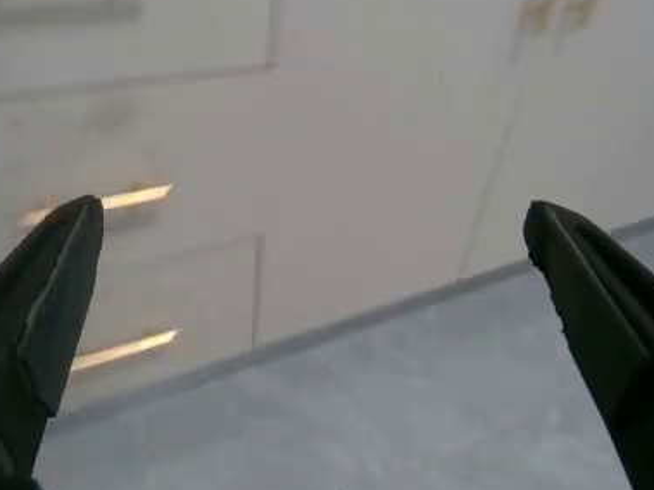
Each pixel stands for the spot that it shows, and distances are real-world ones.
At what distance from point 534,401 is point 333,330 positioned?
0.33 meters

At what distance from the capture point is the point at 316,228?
779 millimetres

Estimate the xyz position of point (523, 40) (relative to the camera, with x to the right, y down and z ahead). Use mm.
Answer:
(262, -275, 772)

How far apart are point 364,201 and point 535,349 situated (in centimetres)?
42.5

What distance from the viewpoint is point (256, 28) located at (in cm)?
54.7

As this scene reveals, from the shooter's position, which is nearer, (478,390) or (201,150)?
(201,150)

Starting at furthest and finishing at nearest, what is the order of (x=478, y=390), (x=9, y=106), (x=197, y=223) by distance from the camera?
(x=478, y=390) > (x=197, y=223) > (x=9, y=106)

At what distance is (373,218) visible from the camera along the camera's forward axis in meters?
0.84

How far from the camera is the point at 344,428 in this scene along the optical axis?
32.49 inches

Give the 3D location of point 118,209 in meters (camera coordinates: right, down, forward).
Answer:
(-0.222, -0.038, 0.583)

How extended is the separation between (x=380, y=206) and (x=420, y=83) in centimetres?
18.8

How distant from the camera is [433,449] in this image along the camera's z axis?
2.717 feet

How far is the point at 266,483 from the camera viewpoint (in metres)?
0.75

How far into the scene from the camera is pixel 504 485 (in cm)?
80.1

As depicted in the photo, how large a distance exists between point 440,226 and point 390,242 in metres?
0.11

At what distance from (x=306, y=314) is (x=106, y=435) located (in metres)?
0.34

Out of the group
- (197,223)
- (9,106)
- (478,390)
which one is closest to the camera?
(9,106)

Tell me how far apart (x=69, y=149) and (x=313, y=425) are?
0.52 m

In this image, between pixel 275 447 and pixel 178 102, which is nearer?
pixel 178 102

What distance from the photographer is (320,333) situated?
92.7 centimetres

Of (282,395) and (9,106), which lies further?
(282,395)

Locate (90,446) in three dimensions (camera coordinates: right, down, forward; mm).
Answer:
(-308, 262, 717)

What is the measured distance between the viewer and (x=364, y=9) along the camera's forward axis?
1.989ft
